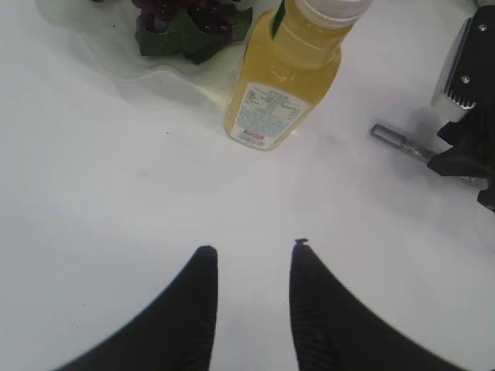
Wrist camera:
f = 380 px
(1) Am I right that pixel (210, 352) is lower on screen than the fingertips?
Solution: yes
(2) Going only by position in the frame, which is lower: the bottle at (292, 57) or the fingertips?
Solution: the fingertips
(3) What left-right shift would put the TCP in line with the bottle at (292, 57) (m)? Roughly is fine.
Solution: right: 0.02m
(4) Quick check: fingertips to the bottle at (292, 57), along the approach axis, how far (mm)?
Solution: 127mm
